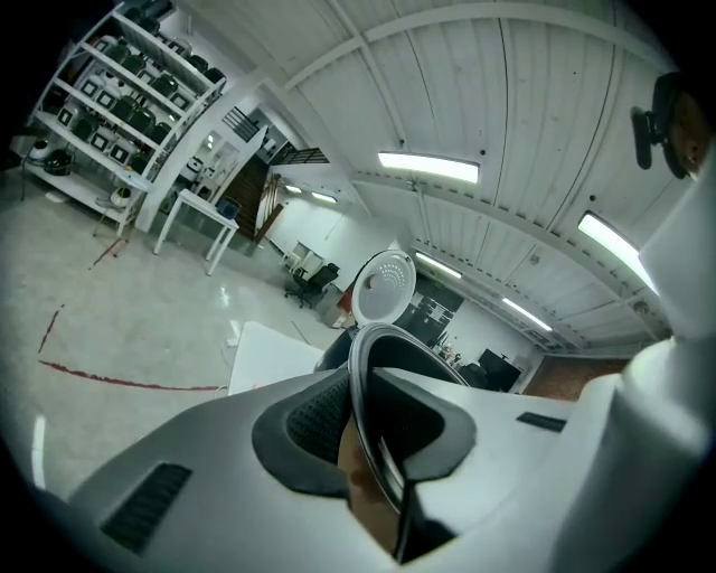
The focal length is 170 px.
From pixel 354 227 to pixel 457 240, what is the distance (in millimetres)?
2468

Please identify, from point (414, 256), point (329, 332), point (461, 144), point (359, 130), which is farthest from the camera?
point (414, 256)

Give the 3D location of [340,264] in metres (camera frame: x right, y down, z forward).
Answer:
(-0.440, -0.517, 4.022)

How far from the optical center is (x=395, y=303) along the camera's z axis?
58.7cm

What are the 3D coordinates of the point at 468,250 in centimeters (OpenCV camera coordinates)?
(218.3, -72.1, 299.9)

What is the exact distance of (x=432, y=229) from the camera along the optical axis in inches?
129.44

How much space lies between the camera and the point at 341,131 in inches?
84.18

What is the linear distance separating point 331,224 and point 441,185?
3.161 meters

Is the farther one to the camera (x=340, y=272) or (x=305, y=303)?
(x=340, y=272)

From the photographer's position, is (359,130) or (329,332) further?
(329,332)

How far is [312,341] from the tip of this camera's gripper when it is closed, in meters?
2.360

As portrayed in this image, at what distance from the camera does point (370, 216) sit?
4.115 metres

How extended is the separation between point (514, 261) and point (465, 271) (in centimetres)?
123.4

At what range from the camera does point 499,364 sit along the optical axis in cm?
348.9

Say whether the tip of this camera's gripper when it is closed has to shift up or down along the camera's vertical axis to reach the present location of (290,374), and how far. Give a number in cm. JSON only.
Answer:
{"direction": "down", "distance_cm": 19.6}

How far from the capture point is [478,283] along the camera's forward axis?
12.581 ft

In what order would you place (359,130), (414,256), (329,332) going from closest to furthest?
(359,130) < (329,332) < (414,256)

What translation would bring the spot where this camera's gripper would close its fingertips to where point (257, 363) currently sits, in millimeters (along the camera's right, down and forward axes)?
(-269, 146, 267)

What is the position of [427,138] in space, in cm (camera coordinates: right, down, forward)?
(78.9, -169.8, 148.6)

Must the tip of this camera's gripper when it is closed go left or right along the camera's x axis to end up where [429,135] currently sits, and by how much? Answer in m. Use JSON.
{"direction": "right", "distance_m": 0.780}

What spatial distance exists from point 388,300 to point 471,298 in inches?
189.97

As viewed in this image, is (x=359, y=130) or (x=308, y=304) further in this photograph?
(x=308, y=304)

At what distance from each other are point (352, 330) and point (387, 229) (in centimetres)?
373.5

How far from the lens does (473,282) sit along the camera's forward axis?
392.1 centimetres

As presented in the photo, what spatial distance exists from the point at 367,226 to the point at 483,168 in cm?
294.0

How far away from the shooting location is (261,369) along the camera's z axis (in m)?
0.365

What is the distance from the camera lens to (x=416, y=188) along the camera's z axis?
2.011 metres
